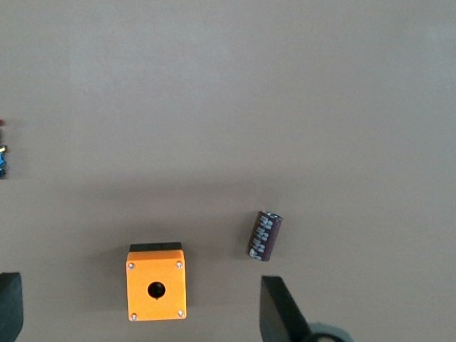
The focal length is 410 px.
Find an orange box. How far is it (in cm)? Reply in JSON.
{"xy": [156, 264], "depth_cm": 50.0}
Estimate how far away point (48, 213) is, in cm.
55.2
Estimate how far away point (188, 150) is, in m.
0.550
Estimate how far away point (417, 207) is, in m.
0.568
